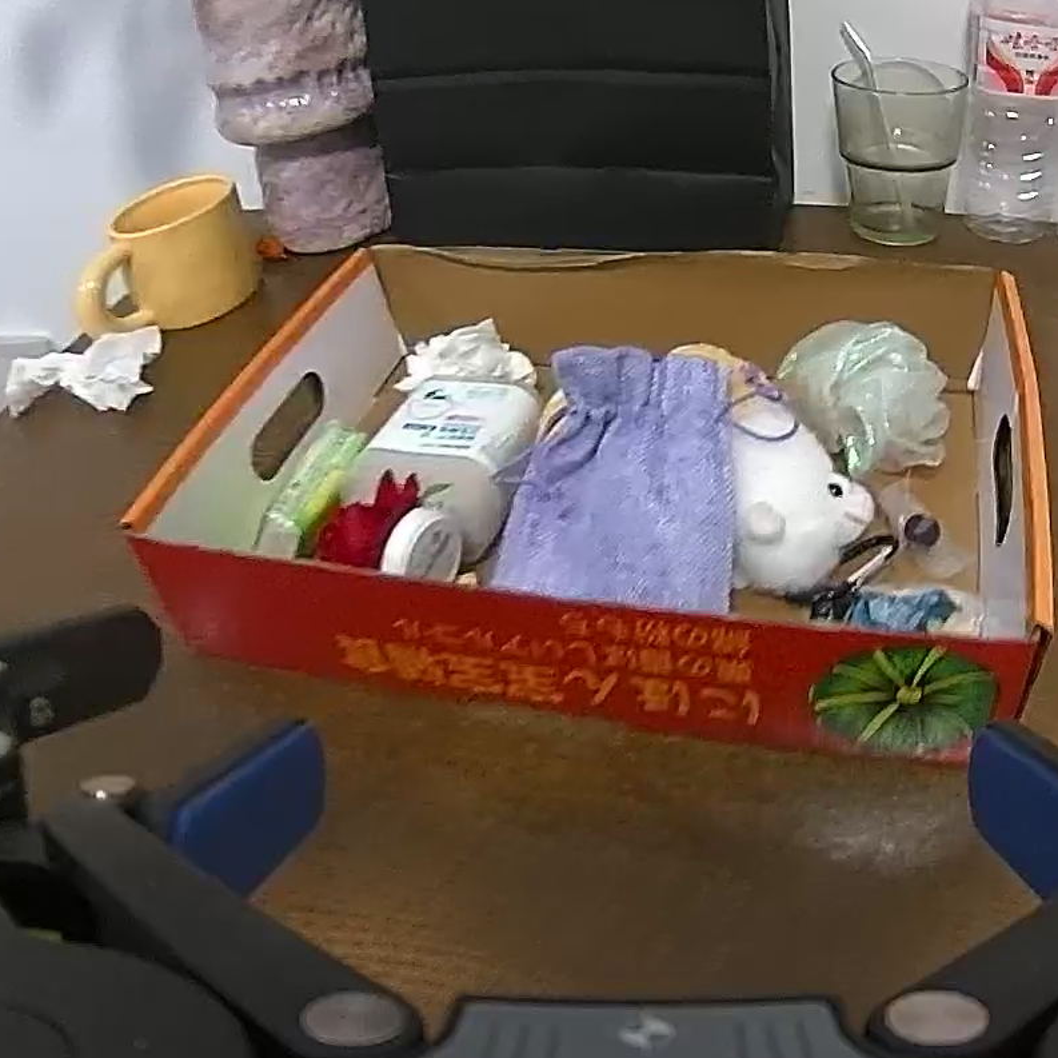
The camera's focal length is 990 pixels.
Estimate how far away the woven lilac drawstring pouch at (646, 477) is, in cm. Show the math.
Actual size ≈ 7.9 cm
Edges: (527, 464), (731, 487)
Size in pixels = √((731 - 527)² + (487 - 464)²) = 205 px
Distance from the camera = focal length · actual size / size in pixels = 990 · 7.9 / 205 = 38.2 cm
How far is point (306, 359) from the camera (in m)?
0.455
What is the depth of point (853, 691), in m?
0.298
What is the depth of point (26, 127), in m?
0.794
